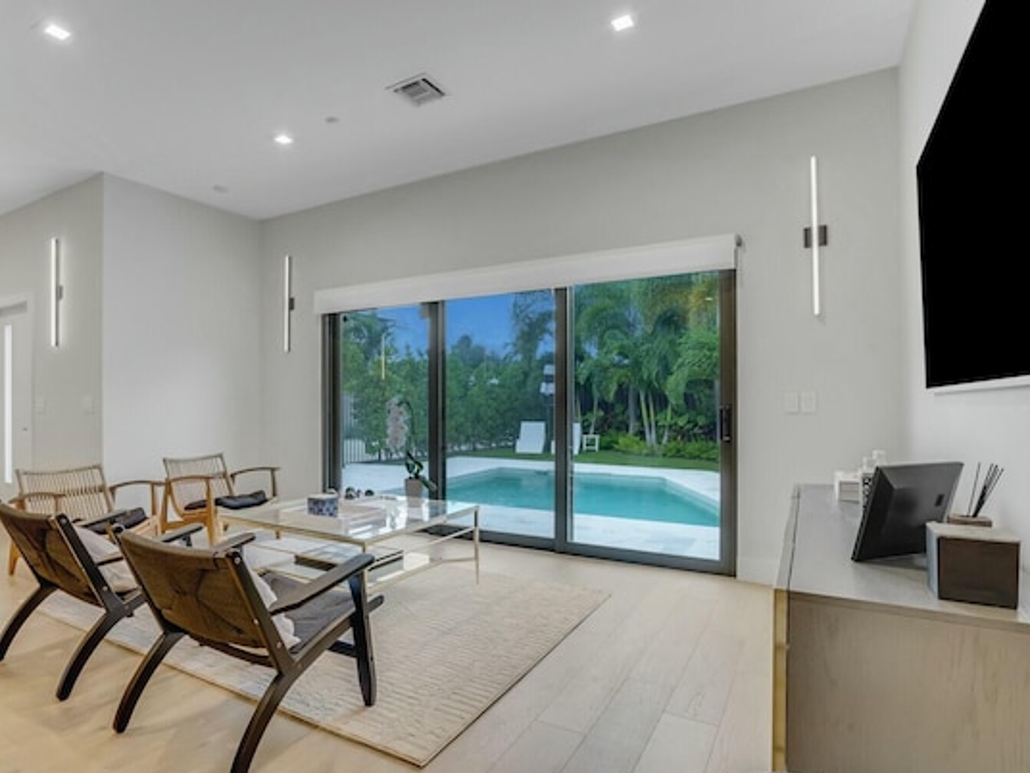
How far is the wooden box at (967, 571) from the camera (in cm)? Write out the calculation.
Endpoints: (927, 566), (1020, 566)
Actual span ≈ 18.6 cm
Span in the image = 1020 - 927 = 93 px
Focal length ≈ 590 px
Distance = focal length × actual span / span in the image = 590 × 18.6 / 93 = 118.0 cm
